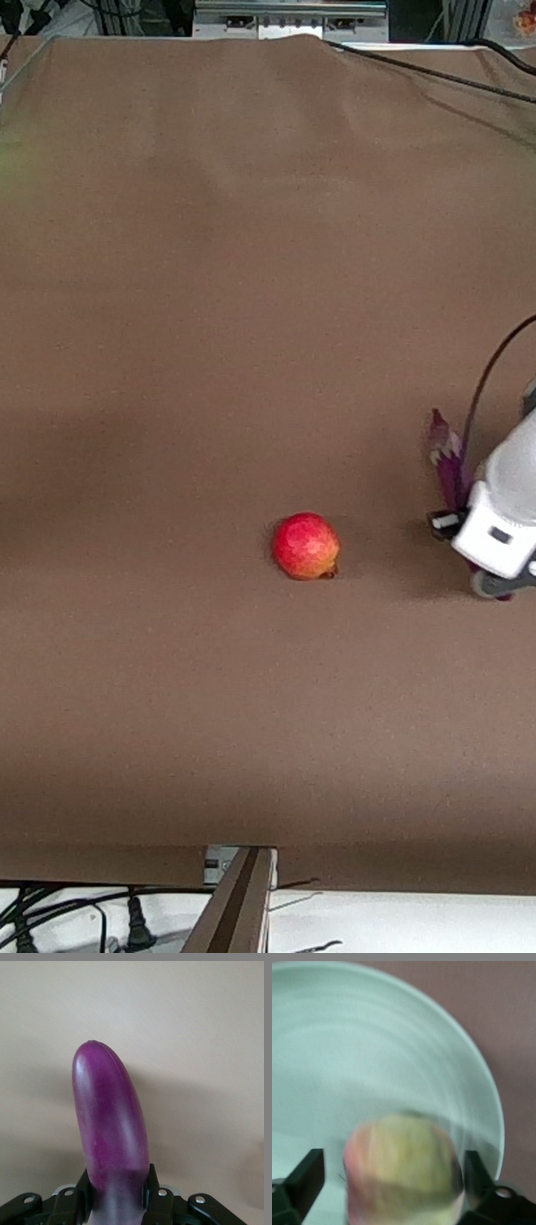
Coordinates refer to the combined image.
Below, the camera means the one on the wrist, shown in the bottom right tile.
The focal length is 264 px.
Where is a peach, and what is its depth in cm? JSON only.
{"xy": [402, 1170], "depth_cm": 13.3}
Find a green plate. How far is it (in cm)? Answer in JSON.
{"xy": [330, 1055], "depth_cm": 17.6}
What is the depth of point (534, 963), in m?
0.164
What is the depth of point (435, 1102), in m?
0.180
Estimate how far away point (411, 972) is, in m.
0.168
